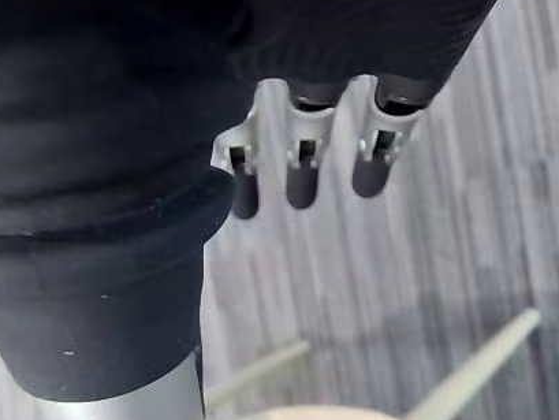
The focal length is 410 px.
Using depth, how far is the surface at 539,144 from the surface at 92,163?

0.663 metres

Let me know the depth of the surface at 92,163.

0.044 metres

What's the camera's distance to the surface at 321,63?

0.065 metres

